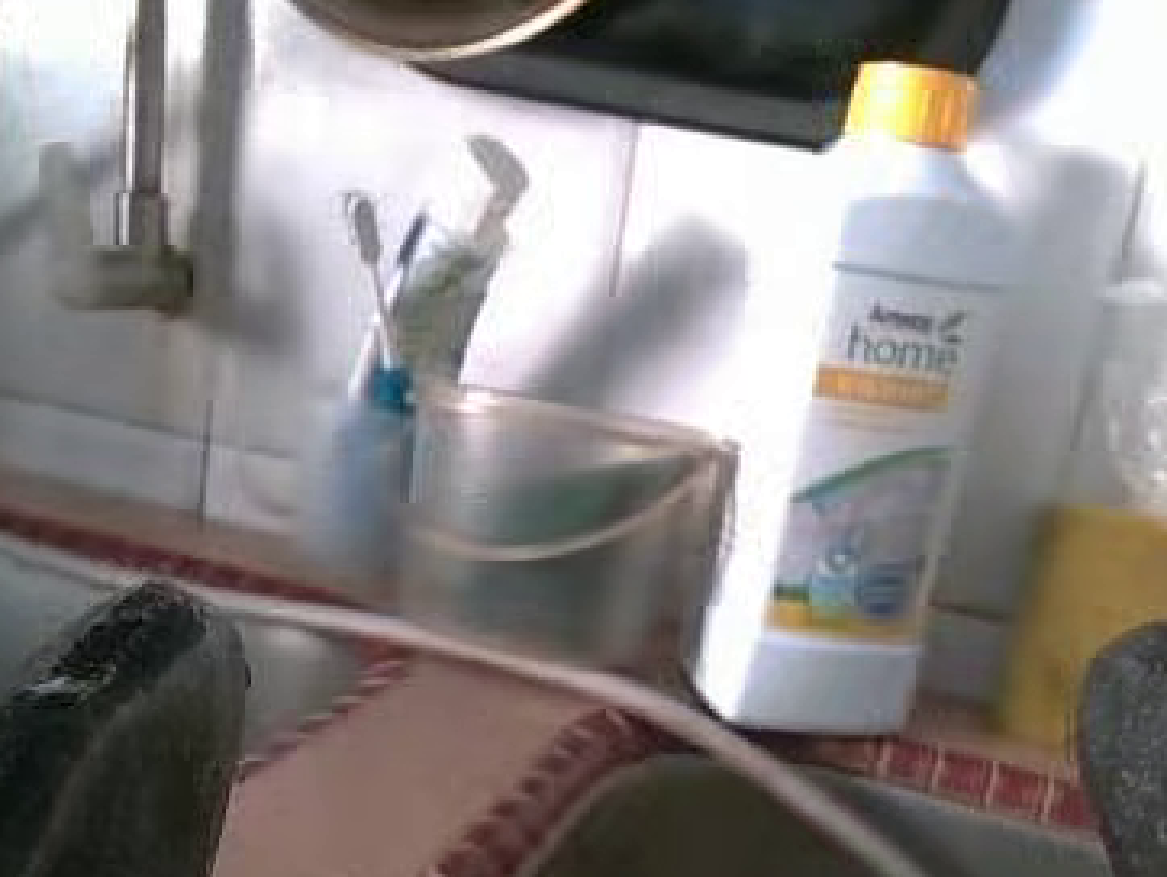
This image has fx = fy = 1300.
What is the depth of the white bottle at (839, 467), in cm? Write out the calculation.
Actual span ~ 22.6 cm
Edges: (779, 726), (932, 73)
Span in the image = sqrt((932 - 779)**2 + (726 - 73)**2) = 671 px
Depth = focal length * actual span / span in the image = 1300 * 22.6 / 671 = 43.8 cm
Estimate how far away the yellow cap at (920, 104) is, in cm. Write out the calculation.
Actual span ~ 3.8 cm
Edges: (856, 95), (971, 112)
Span in the image = sqrt((971 - 856)**2 + (112 - 95)**2) = 116 px
Depth = focal length * actual span / span in the image = 1300 * 3.8 / 116 = 42.6 cm
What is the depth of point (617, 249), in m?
0.547
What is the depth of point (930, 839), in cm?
46.2
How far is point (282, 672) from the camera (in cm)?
52.6
